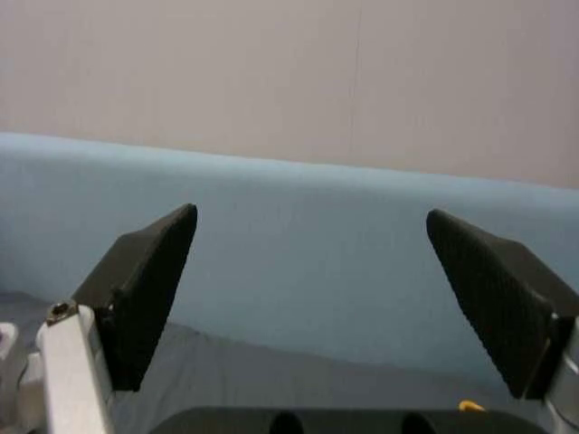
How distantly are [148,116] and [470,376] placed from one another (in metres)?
1.000

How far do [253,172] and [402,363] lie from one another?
1.621 feet

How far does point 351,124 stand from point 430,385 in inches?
20.05

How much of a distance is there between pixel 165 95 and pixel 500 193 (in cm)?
89.1

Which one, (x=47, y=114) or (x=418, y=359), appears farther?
(x=47, y=114)

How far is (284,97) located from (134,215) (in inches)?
18.38

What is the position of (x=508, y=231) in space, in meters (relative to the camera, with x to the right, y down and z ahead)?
(0.485, 0.019, 0.638)

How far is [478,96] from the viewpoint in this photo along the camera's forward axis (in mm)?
743

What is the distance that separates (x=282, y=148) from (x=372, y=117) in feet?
0.826

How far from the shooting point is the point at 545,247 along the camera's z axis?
627mm

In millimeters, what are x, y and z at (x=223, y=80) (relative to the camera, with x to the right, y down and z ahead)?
(-182, -296, 828)

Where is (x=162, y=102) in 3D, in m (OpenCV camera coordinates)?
(-0.369, -0.258, 0.862)

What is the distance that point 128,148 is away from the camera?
2.599 feet

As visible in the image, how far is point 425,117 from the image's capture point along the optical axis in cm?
76.7

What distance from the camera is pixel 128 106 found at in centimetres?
87.8

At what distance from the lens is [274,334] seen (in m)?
0.735

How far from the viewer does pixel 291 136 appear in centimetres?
82.5

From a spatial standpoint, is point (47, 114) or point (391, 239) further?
point (47, 114)

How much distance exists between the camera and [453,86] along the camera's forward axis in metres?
0.748

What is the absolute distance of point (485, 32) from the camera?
0.720 meters
